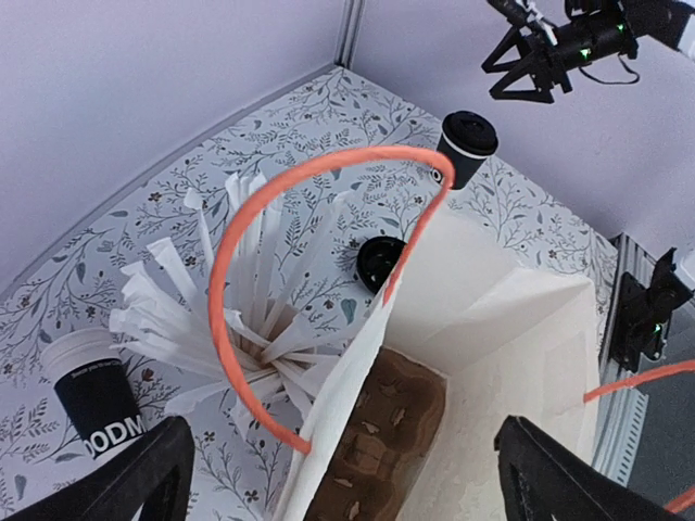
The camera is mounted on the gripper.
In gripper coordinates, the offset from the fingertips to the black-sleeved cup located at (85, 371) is 0.239m to the left, 0.126m down and 0.136m forward.
